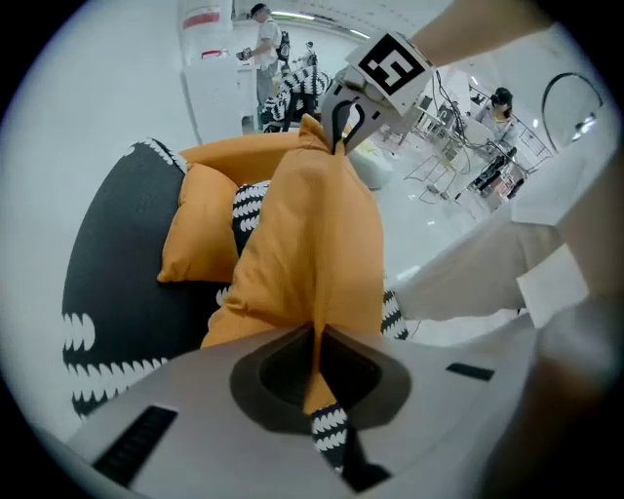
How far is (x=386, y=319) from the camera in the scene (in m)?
0.383

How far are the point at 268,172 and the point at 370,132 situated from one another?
41.2 cm

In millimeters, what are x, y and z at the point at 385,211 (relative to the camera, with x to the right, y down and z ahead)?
(629, -344, 1156)

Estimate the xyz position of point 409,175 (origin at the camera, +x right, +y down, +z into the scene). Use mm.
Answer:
(1201, -925, 1493)

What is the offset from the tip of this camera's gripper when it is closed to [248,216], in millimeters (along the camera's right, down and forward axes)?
(-202, -158, 311)

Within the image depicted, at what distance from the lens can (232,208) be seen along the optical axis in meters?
0.423

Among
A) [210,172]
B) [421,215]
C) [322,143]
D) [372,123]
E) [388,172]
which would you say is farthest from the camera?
[421,215]

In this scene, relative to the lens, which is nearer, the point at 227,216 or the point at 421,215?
the point at 227,216

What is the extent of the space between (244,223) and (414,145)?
3.336 meters

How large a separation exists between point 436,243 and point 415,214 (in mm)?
319

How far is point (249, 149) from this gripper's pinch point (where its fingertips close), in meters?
0.529

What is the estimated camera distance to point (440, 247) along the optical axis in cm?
105.8

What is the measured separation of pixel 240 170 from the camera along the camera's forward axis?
0.436 metres

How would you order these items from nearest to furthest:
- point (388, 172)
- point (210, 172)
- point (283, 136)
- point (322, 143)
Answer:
point (322, 143), point (210, 172), point (283, 136), point (388, 172)

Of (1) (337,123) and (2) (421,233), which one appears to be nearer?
(1) (337,123)

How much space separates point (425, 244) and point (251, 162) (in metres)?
1.329

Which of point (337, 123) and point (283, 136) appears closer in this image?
point (337, 123)

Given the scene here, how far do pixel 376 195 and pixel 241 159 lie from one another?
3.891 feet

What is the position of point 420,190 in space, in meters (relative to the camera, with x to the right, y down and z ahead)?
(1.237, -0.692, 1.382)

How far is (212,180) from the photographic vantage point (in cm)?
35.4

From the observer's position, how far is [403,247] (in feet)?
3.314

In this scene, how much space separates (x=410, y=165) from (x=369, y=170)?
1236 millimetres

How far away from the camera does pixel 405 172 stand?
1519mm

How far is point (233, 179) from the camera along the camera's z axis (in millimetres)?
450

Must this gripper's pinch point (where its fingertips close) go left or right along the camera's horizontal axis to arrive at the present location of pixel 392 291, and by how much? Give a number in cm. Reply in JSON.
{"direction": "right", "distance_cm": 25.4}

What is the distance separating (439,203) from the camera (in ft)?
4.384
